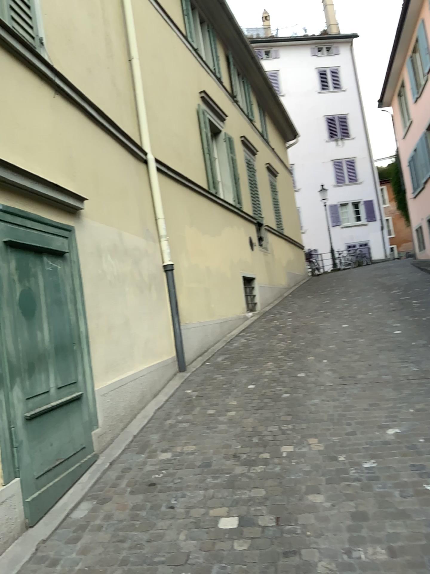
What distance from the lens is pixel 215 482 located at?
3.09m

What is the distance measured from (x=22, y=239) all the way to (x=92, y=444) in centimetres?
163

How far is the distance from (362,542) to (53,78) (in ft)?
13.0

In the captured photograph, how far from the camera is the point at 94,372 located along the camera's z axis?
3926mm

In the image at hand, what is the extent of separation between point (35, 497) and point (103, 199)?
9.03ft

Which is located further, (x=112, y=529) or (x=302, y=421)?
(x=302, y=421)

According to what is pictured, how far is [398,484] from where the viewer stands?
2.78 metres

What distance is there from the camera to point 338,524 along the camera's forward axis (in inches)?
97.1

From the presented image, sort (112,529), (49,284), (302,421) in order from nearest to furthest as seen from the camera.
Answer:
(112,529) < (49,284) < (302,421)

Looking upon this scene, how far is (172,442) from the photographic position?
387 centimetres

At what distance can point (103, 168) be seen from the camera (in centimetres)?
477

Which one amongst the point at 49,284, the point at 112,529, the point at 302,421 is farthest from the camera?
the point at 302,421

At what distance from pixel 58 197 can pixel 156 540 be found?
2.49 meters

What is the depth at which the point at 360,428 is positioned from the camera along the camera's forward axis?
365 centimetres

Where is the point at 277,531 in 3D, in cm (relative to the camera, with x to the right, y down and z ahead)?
(32, 128, 249)

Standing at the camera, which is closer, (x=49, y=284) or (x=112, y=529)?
(x=112, y=529)

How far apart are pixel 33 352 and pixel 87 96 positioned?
2884mm

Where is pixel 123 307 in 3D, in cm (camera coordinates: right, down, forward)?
(-92, 22, 475)

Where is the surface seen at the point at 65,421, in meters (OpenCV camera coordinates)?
(-1.06, 0.95, 3.35)

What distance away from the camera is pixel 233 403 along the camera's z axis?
182 inches

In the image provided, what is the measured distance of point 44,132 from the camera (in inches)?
145

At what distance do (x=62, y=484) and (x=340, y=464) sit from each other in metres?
1.83
